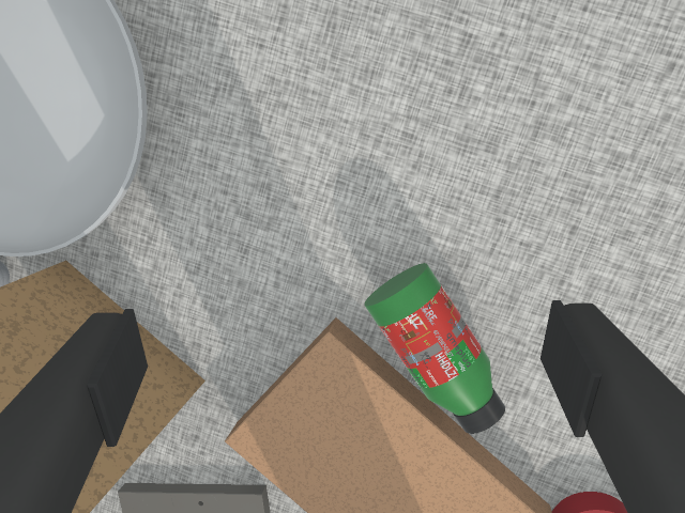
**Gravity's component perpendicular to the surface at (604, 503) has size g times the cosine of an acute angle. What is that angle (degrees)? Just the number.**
90

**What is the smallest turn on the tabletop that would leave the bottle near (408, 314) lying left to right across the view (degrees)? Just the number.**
56

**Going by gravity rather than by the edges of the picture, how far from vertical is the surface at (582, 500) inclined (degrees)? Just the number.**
0

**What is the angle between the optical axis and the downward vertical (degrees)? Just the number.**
17

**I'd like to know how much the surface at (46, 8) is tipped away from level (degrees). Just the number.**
1

